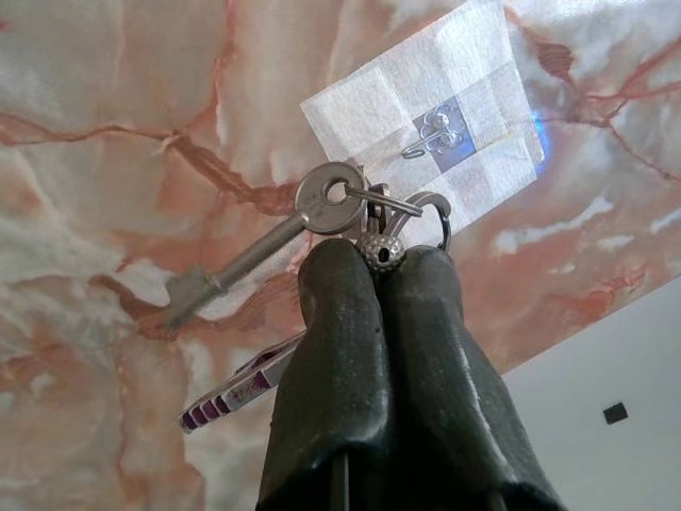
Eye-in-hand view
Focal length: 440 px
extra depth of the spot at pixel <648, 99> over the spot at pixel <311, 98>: 3.4 centimetres
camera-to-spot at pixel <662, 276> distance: 29.0 centimetres
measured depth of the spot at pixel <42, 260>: 21.1 centimetres
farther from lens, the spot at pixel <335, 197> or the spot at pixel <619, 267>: the spot at pixel <619, 267>
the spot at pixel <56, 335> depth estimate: 22.9 centimetres
